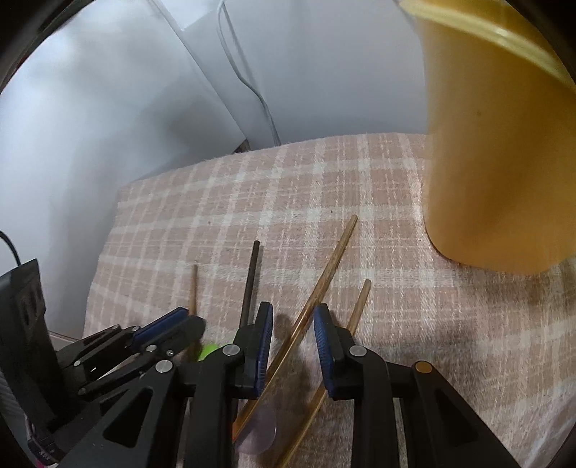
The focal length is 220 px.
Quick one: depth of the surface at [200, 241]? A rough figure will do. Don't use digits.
Nineteen centimetres
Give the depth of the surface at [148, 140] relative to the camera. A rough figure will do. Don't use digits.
Thirty centimetres
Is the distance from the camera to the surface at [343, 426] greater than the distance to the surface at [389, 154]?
No
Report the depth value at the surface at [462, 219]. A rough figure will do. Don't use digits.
Eight centimetres
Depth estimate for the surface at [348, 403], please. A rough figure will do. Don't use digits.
Ten centimetres
